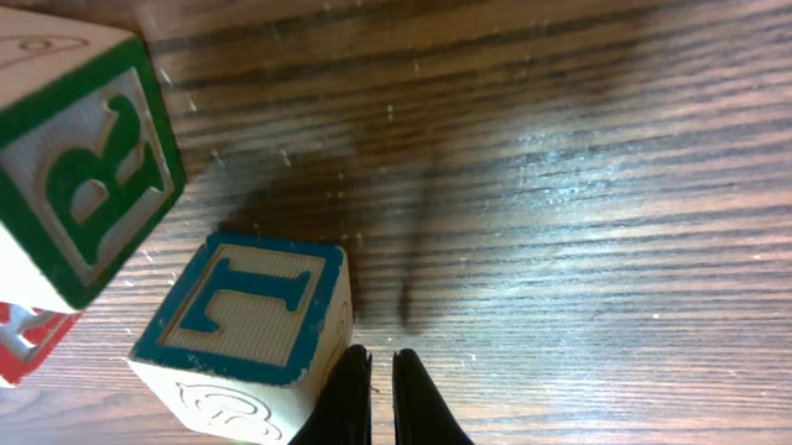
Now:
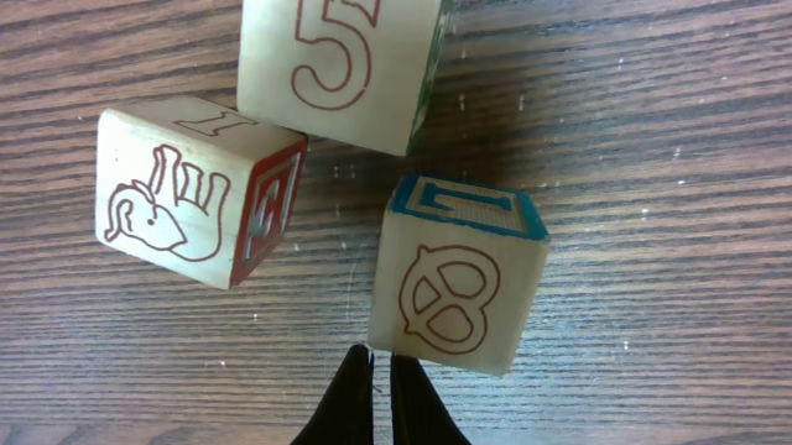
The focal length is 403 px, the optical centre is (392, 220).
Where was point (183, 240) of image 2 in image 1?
out of view
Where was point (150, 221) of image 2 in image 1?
out of view
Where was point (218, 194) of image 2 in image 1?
out of view
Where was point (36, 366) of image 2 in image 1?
out of view
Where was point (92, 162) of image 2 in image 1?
out of view
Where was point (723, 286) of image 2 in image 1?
[560, 318]
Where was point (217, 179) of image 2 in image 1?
out of view
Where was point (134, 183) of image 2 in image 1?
out of view
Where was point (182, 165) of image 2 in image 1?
out of view
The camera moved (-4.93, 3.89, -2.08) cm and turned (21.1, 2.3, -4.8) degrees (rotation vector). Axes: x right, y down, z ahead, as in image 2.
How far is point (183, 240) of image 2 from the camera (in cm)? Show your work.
Same point in image 1: out of view, so can't triangulate
Estimated depth ≈ 7.8 cm
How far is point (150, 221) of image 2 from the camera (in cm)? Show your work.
Same point in image 1: out of view, so can't triangulate
Estimated depth ≈ 7.8 cm
